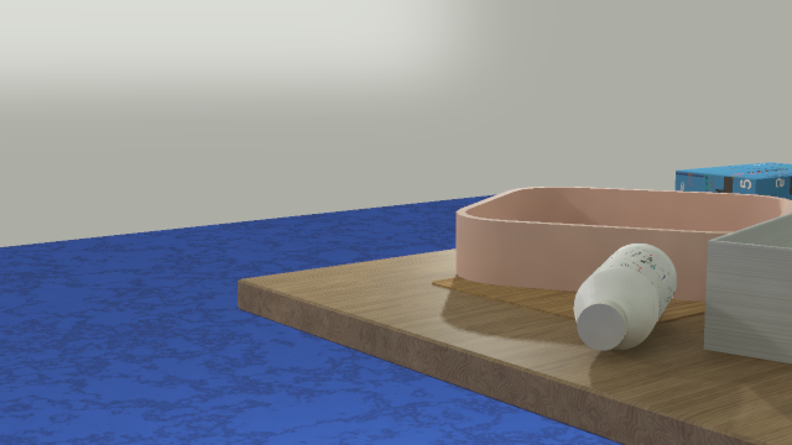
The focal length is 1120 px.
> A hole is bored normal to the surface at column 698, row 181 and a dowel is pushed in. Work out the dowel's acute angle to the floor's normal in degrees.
90
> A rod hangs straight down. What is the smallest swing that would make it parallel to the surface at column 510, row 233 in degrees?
0
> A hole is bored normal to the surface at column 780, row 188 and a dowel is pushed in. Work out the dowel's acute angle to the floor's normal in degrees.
90
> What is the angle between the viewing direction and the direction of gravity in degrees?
81
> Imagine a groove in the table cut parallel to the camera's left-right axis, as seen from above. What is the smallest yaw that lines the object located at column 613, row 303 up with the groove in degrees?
69
